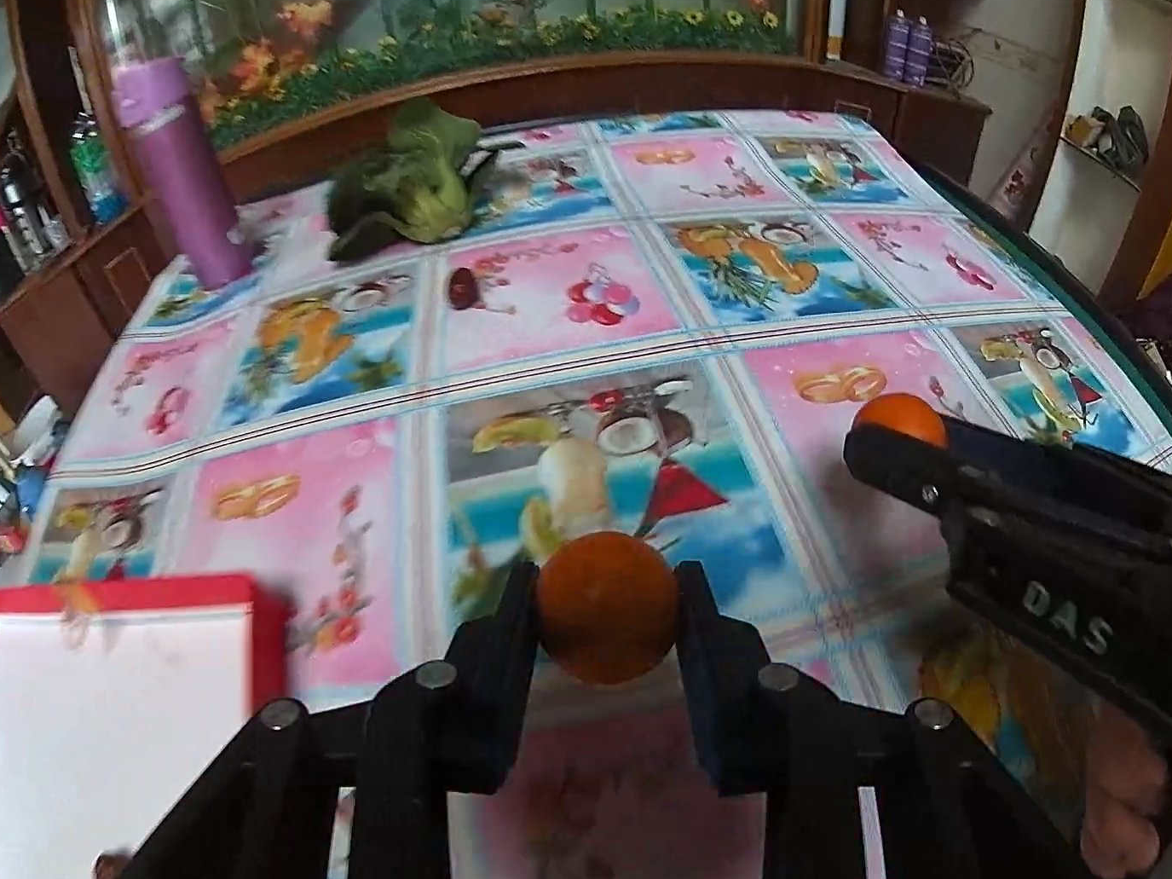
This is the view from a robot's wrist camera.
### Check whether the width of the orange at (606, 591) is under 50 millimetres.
Yes

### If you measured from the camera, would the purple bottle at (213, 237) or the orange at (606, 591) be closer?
The orange

